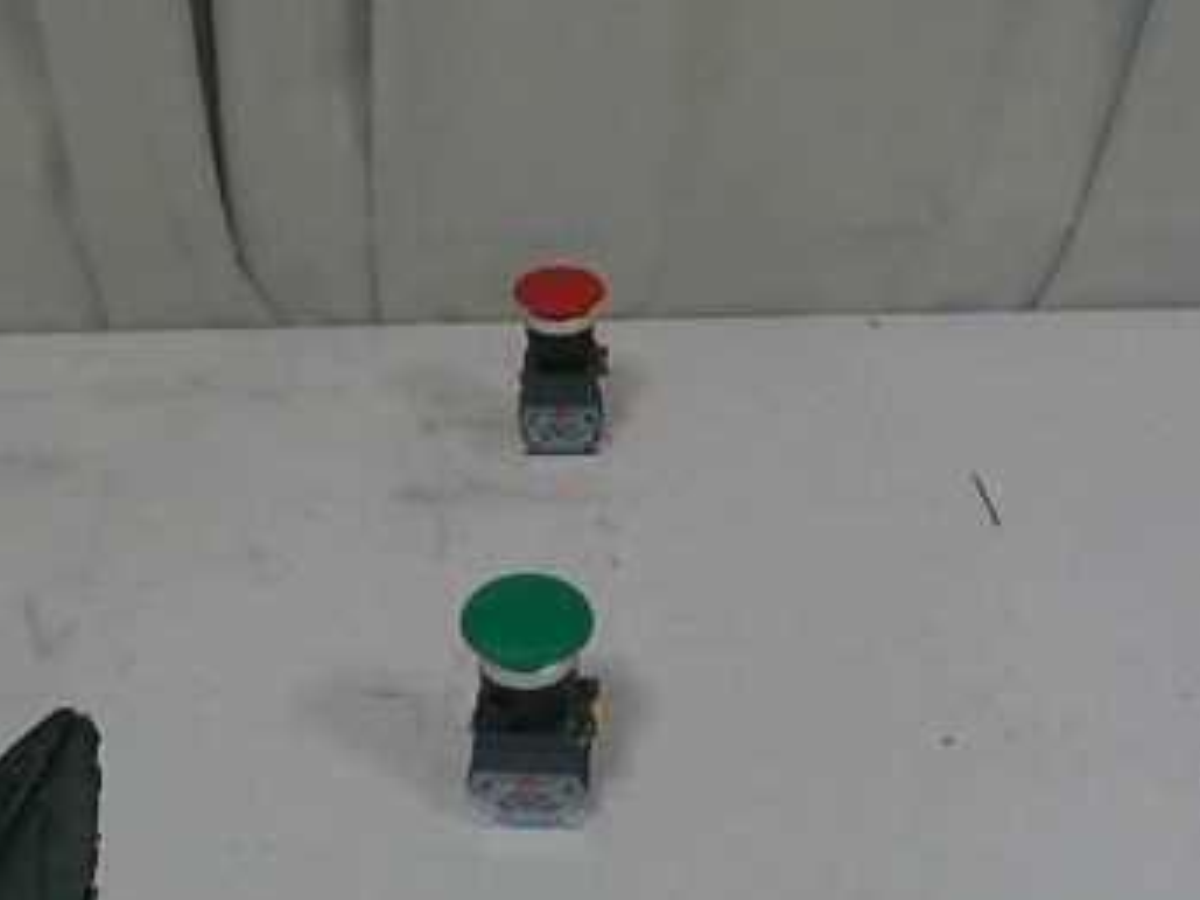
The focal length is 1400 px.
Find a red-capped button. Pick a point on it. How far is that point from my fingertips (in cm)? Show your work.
Where the fingertips would meet: pixel (612, 715), depth: about 10.0 cm
Red-capped button: pixel (558, 295), depth: about 57.4 cm
Forward = object depth - fingertip depth = 57.4 - 10.0 = 47.4 cm
Right of the fingertips: about 1.5 cm
Down from the fingertips: about -6.6 cm
Total distance = sqrt(forward^2 + right^2 + down^2) = sqrt(47.4^2 + 1.5^2 + (-6.6)^2) = 47.9 cm
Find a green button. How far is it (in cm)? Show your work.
Pixel: (526, 621)
Opposite edges: (463, 623), (593, 623)
Size in the image = 593 - 463 = 130 px
True size: about 3.7 cm
Distance = focal length * true size / size in the image = 1400 * 3.7 / 130 = 39.8 cm
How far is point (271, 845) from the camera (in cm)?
42.3
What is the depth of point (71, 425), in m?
0.641
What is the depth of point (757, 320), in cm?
70.3
